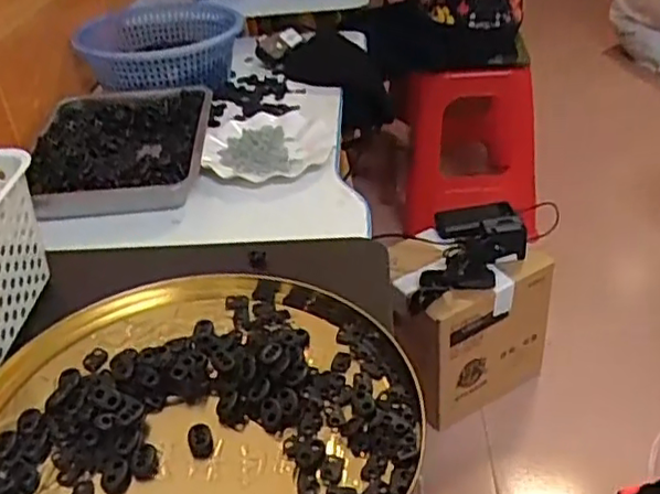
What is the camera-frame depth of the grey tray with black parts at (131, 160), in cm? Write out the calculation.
Edge pixels: (30, 160), (203, 146)
Actual span across the line of sight ≈ 24.1 cm
Apparent span = √((203 − 30)² + (160 − 146)²) = 174 px
Focal length ≈ 700 px
Distance from the camera = focal length × actual span / apparent span = 700 × 24.1 / 174 = 97.0 cm
